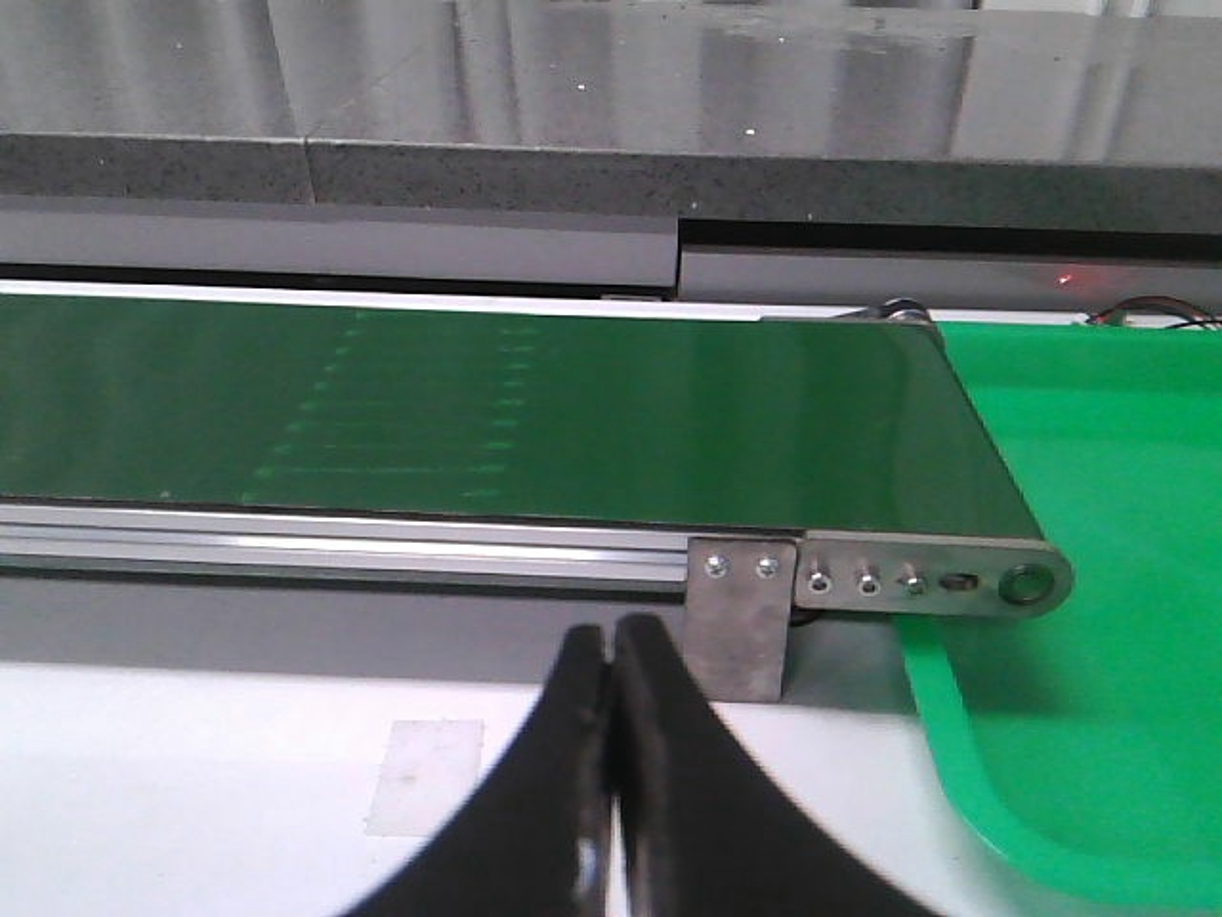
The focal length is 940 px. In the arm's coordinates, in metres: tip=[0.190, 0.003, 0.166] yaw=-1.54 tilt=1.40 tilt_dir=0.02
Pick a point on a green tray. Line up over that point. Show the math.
Green tray: pixel (1089, 575)
Where the gripper would land: below the picture
Gap right in the picture ≈ 0.194 m
Gap up in the picture ≈ 0.213 m
Picture right, in the arm's axes = (cos(yaw), sin(yaw)) = (cos(-1.54), sin(-1.54)) = (0.031, -1.000)
Picture up, in the arm's axes = (-sin(yaw), cos(yaw)) = (1.000, 0.031)
Move = gap right × picture right + gap up × picture up = 0.194 × (0.031, -1.000) + 0.213 × (1.000, 0.031) = (0.219, -0.187) m
New position = tip + move = (0.190, 0.003) + (0.219, -0.187) = (0.409, -0.184) m
Distance to move = √(0.219² + (-0.187)²) = 0.288 m
Lined up already (within 0.02 m)? 0.288 ≥ 0.02, so no
